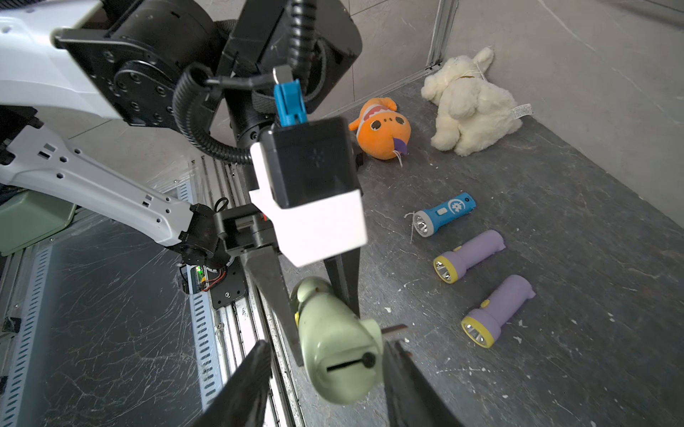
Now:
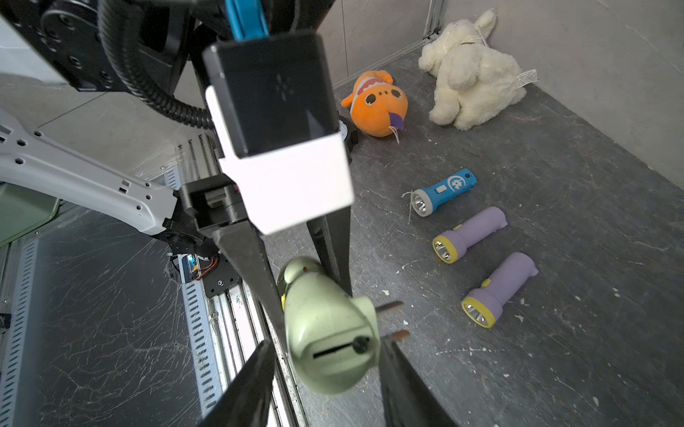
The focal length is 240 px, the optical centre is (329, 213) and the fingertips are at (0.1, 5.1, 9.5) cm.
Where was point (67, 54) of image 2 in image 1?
[130, 100]
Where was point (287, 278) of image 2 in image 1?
[300, 296]
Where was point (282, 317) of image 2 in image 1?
[296, 333]
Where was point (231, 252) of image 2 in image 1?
[256, 273]
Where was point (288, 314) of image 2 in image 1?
[303, 331]
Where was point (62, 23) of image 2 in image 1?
[131, 79]
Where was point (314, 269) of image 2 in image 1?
[325, 290]
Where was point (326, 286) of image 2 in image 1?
[337, 308]
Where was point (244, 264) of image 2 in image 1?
[266, 284]
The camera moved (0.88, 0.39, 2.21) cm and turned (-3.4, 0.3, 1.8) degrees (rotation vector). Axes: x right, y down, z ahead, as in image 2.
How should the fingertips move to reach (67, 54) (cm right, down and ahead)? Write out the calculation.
Match in image 1: (130, 100)
Lens distortion: small
Without the rotation = (130, 100) rotated by (3.4, -0.3, -1.8) degrees = (118, 88)
Disparity in x = 118 - 67 = 51 px
Pixels from centre = 118 - 329 = -211 px
Depth = (focal length · move right - pixels from centre · move ahead) / disparity = (240 · 0.88 - (-211) · 2.21) / 51 = (211.2 - (-466.31)) / 51 = 677.51 / 51 = 13.3 cm
Right of the camera ≈ -14.5 cm
Down from the camera ≈ -8.3 cm
From the fingertips = (right, down, depth) - fingertips = (-14.5, -8.3, 13.3) - (0.1, 5.1, 9.5) = (-14.6, -13.4, 3.8) cm
If I closed now, would that point be between the fingertips? no
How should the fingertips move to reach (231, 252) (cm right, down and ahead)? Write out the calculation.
Match in image 1: (256, 273)
Lens distortion: small
Without the rotation = (256, 273) rotated by (3.4, -0.3, -1.8) degrees = (257, 260)
Disparity in x = 257 - 231 = 26 px
Pixels from centre = 257 - 329 = -72 px
Depth = (focal length · move right - pixels from centre · move ahead) / disparity = (240 · 0.88 - (-72) · 2.21) / 26 = (211.2 - (-159.12)) / 26 = 370.32 / 26 = 14.2 cm
Right of the camera = (x - centre x) · depth / focal length = (231 - 329) · 14.2 / 240 = -5.8 cm
Down from the camera = (y - centre y) · depth / focal length = (252 - 213) · 14.2 / 240 = 2.3 cm
From the fingertips = (right, down, depth) - fingertips = (-5.8, 2.3, 14.2) - (0.1, 5.1, 9.5) = (-5.9, -2.8, 4.7) cm
If I closed now, would that point be between the fingertips? no
